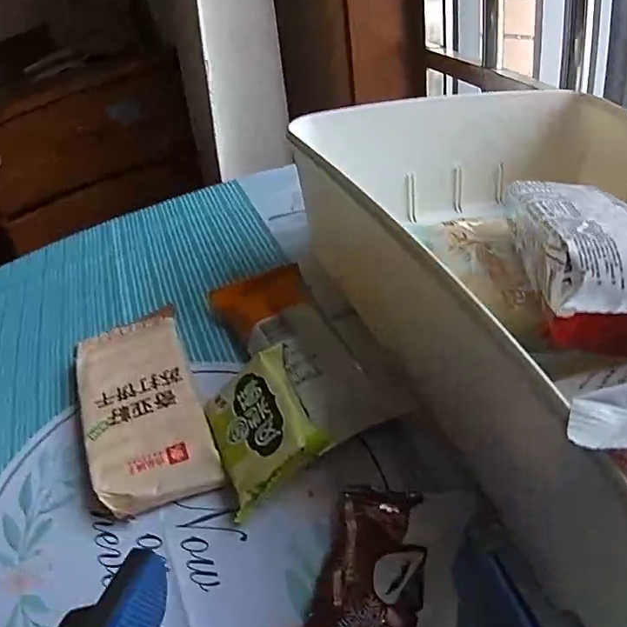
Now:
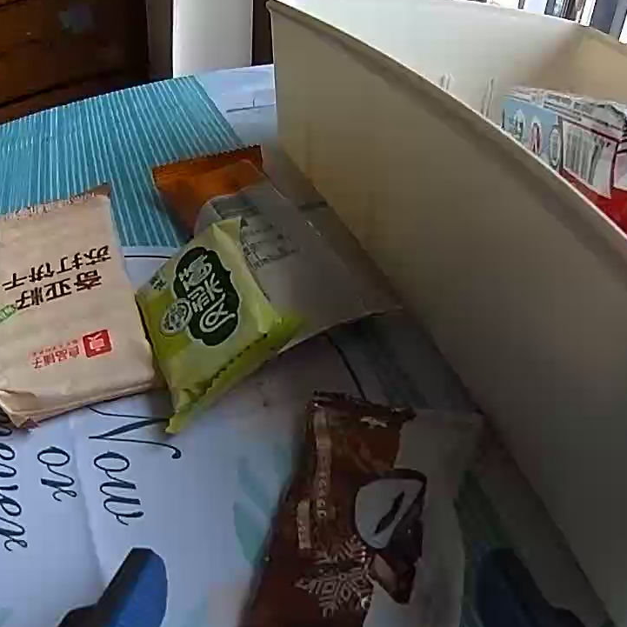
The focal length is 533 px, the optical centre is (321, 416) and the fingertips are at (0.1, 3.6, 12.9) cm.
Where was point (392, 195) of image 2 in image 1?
[397, 314]
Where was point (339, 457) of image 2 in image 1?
[363, 536]
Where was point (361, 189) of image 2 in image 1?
[376, 302]
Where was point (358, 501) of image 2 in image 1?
[376, 569]
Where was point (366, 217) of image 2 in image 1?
[383, 326]
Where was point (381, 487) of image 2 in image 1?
[393, 558]
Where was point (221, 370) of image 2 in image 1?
[272, 475]
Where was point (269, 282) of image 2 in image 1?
[307, 397]
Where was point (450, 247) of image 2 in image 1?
[441, 364]
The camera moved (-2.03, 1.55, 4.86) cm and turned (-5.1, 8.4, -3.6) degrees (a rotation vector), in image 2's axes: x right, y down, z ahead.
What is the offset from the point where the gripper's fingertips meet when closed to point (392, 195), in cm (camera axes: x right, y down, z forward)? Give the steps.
In image 1: (397, 314)
Lens distortion: too large to triangulate
Depth: about 17.0 cm
Right of the camera: about 2.4 cm
Down from the camera: about -7.6 cm
From the fingertips = (right, down, depth) - fingertips = (2.4, -7.6, 17.0) - (0.1, 3.6, 12.9) = (2.3, -11.2, 4.1) cm
Is that point where the fingertips would close? no
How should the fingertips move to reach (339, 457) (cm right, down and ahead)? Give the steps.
In image 1: (363, 536)
Lens distortion: small
With the camera's turn undone = (363, 536) rotated by (5.1, -8.4, 3.6) degrees = (279, 487)
Parallax in x = 279 - 339 = -60 px
Pixels from centre = 279 - 321 = -42 px
Depth = (focal length * move right - pixels from centre * move ahead) / parallax = (533 * (-2.03) - (-42) * 4.86) / (-60) = (-1081.99 - (-204.12)) / (-60) = -877.87 / (-60) = 14.6 cm
Right of the camera = (x - centre x) * depth / focal length = (339 - 321) * 14.6 / 533 = 0.5 cm
Down from the camera = (y - centre y) * depth / focal length = (457 - 416) * 14.6 / 533 = 1.1 cm
From the fingertips = (right, down, depth) - fingertips = (0.5, 1.1, 14.6) - (0.1, 3.6, 12.9) = (0.4, -2.5, 1.7) cm
Is that point where the fingertips would close? no
